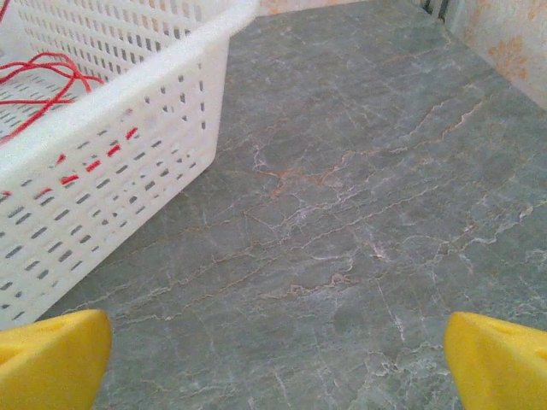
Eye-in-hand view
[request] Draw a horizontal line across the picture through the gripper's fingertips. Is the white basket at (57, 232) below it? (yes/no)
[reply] No.
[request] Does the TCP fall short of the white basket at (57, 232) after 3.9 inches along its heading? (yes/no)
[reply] No.
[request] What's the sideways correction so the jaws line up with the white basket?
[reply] 3.6 inches to the left.
